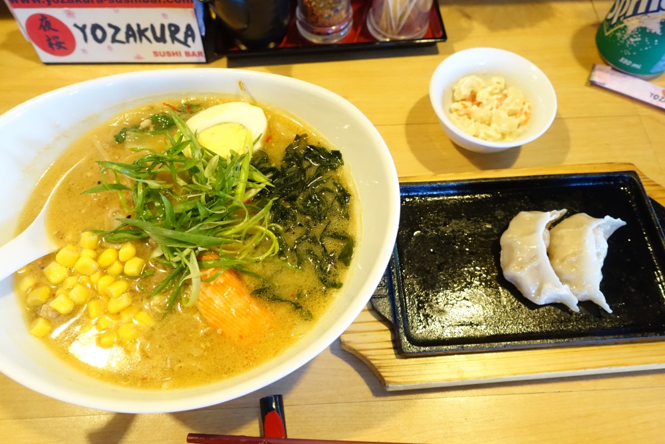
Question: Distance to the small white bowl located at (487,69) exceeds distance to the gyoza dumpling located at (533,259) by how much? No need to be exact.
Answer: Looks like 7 cm.

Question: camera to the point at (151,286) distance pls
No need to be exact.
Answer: Depth: 28 cm.

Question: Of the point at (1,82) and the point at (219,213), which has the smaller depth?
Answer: The point at (219,213) sits closer.

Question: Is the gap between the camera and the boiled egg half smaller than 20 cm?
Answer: no

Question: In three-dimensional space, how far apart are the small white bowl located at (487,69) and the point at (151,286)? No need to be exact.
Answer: Looks like 30 cm.

